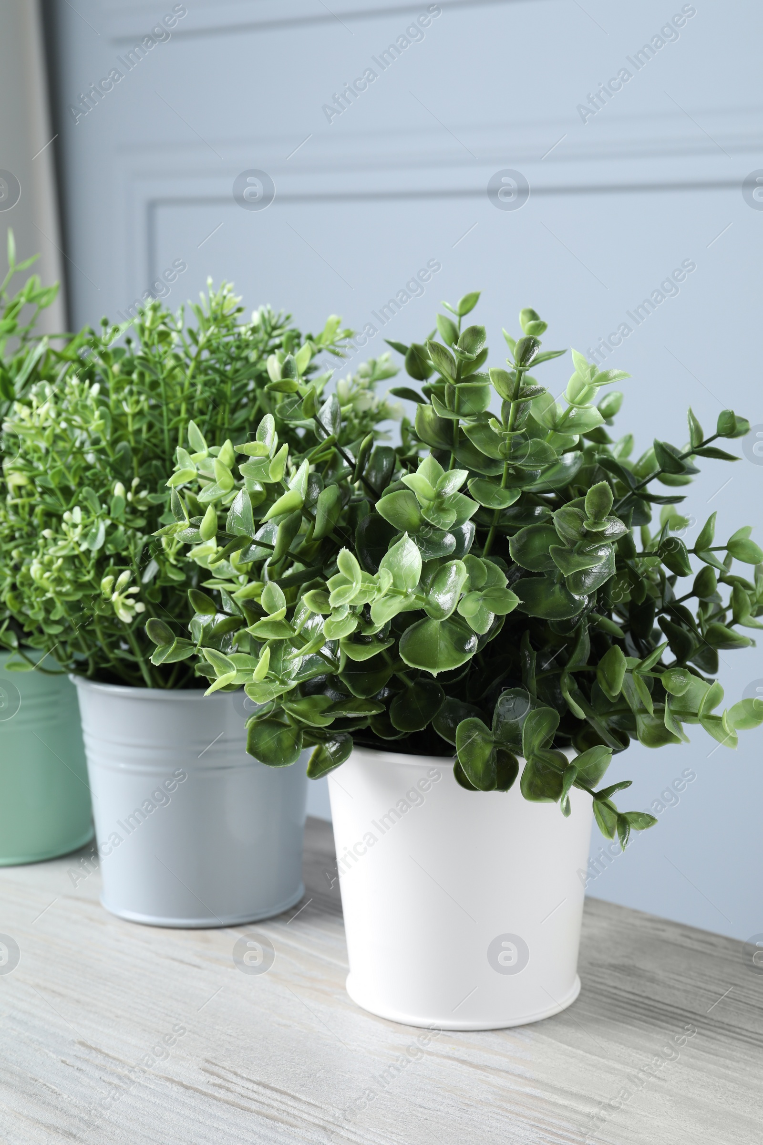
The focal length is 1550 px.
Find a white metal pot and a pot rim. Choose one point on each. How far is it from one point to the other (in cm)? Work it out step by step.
White metal pot: at (457, 894), depth ≈ 62.5 cm
Pot rim: at (142, 691), depth ≈ 71.1 cm
Offset in the image plane ≈ 15.9 cm
Depth offset = 71.1 − 62.5 = 8.6 cm
Distance = √(offset in the image plane² + depth offset²) = √(15.9² + 8.6²) = 18.1 cm
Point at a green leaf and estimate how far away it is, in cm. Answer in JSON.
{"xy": [438, 645], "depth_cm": 56.5}
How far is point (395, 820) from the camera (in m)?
0.628
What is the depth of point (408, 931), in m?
0.635
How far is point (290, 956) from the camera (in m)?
0.710
